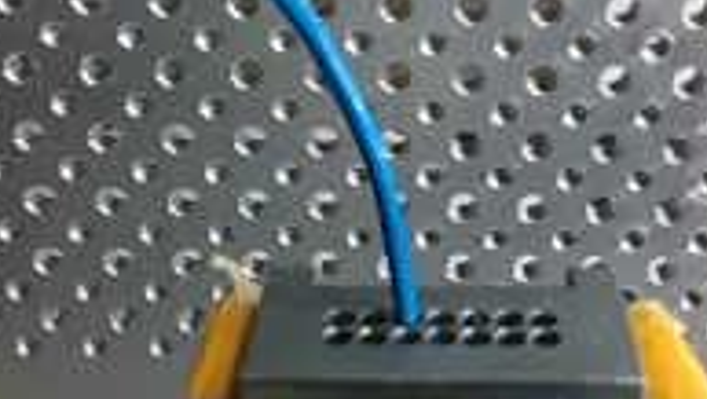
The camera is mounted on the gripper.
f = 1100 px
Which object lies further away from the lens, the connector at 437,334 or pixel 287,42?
pixel 287,42
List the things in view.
In view are a blue cable, a dark block with two rows of holes, two orange-yellow finger-like pieces and a perforated metal surface.
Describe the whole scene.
A blue cable curves down from the top of the view to a dark grey block with two rows of round holes. Orange-yellow pieces, likely gripper fingers, sit on either side of the block. Behind them is a grey metal surface covered in holes.
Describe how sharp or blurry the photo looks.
The photo is somewhat soft and low in resolution, with fine details blurred.
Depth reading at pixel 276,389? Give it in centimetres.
approx. 11.7 cm
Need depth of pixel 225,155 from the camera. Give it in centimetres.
approx. 31.2 cm
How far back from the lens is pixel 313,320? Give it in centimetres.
approx. 12.3 cm
